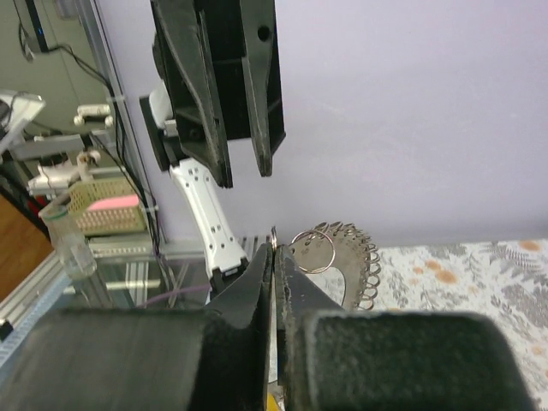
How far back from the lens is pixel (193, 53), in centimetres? 17.0
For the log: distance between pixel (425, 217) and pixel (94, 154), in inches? 45.8
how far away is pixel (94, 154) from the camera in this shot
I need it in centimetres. 125.6
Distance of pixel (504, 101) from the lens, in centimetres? 67.9
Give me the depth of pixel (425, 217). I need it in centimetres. 81.8
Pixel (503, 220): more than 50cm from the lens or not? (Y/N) Y
